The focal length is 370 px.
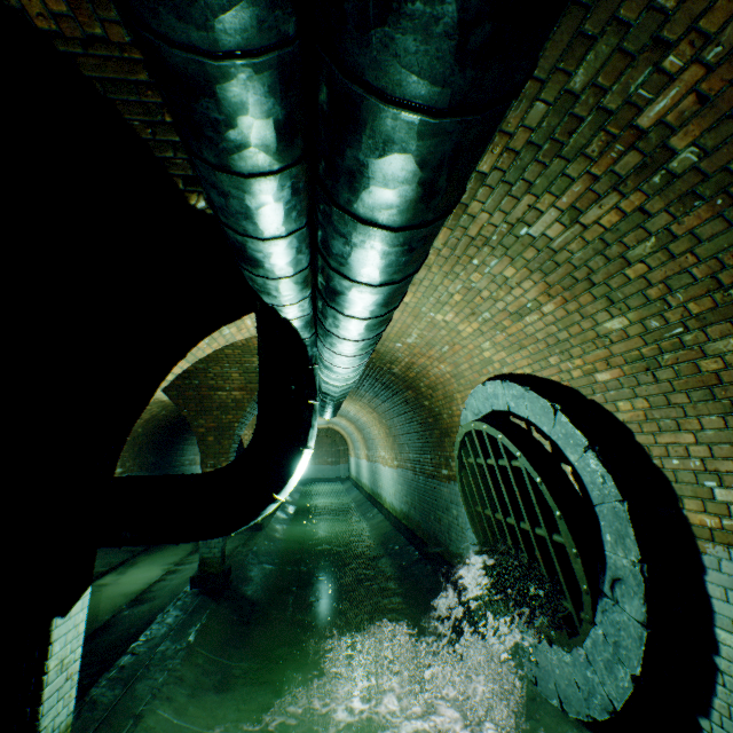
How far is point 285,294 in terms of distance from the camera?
286 centimetres

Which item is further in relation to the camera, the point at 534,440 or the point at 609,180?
the point at 534,440

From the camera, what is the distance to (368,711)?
14.2ft

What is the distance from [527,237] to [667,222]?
33.5 inches

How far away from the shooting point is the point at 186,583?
25.4ft

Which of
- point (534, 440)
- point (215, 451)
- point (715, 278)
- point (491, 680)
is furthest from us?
point (215, 451)

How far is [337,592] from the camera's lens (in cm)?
794

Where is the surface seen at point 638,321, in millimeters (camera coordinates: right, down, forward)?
(1925, -320, 2594)

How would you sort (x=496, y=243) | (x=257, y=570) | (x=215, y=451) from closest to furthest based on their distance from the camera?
(x=496, y=243) → (x=215, y=451) → (x=257, y=570)

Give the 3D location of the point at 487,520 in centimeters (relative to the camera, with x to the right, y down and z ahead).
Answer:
(166, 212, 504)

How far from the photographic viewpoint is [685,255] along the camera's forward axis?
83.0 inches

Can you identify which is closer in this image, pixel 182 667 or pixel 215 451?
pixel 182 667

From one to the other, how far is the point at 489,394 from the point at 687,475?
218 cm

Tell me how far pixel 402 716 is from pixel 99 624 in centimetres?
595

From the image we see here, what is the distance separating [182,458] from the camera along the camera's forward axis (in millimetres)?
18781

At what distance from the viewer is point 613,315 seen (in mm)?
2734

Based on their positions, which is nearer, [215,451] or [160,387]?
[160,387]

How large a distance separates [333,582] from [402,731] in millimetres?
4781

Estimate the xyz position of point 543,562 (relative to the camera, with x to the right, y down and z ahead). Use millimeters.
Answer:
(1855, 2059, 3842)

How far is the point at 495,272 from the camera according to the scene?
3.26 meters

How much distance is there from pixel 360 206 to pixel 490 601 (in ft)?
18.4

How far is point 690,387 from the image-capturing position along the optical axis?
247 cm

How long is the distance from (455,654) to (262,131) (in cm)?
638
